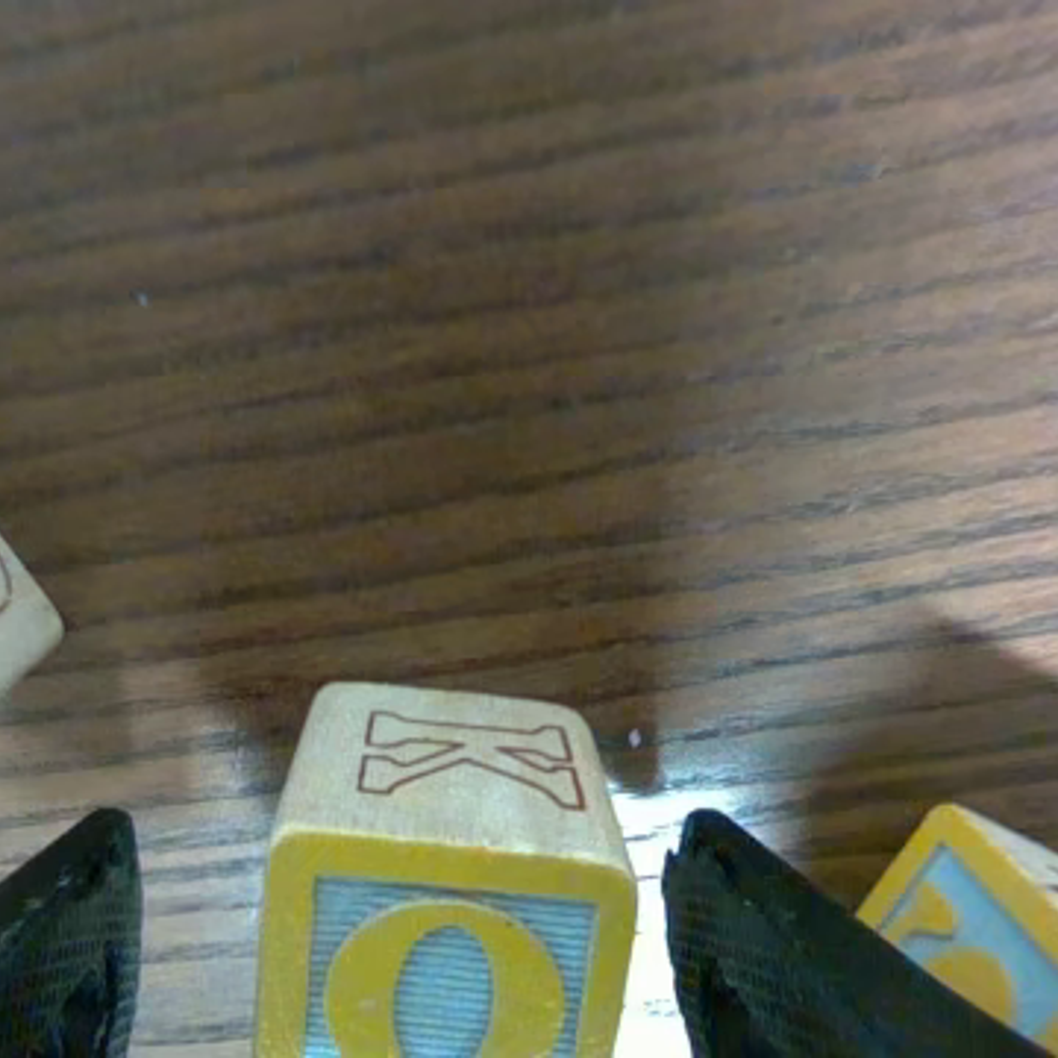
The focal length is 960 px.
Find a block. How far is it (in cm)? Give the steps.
Pixel: (451, 880)
Edge pixels: (268, 871), (630, 871)
Size in the image = 630 - 268 = 362 px
Actual size: about 2.8 cm
Depth = focal length * actual size / size in the image = 960 * 2.8 / 362 = 7.4 cm
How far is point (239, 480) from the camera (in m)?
0.10
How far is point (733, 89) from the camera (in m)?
0.09
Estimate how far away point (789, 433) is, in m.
0.10
